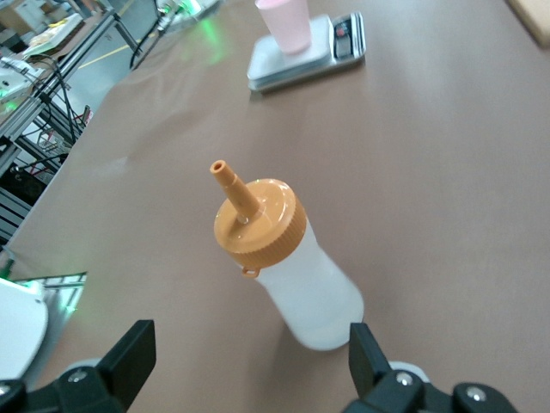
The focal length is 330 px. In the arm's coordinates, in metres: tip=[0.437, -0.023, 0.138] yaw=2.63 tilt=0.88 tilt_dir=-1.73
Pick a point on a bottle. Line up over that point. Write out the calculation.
Bottle: pixel (292, 267)
Where the gripper would land: (332, 384)
Offset right in the picture ≈ 0.016 m, ignoring height (the point only appears left of the landing spot because of the viewpoint)
Offset up in the picture ≈ 0.039 m
Picture right, in the arm's axes = (cos(yaw), sin(yaw)) = (cos(2.63), sin(2.63)) = (-0.872, 0.490)
Picture up, in the arm's axes = (-sin(yaw), cos(yaw)) = (-0.490, -0.872)
Move = offset right · picture right + offset up · picture up = 0.016 · (-0.872, 0.490) + 0.039 · (-0.490, -0.872) = (-0.033, -0.026) m
New position = tip + move = (0.437, -0.023) + (-0.033, -0.026) = (0.404, -0.049) m
Distance to move = √((-0.033)² + (-0.026)²) = 0.042 m
Lined up to begin with (within 0.02 m)? 0.042 ≥ 0.02, so no
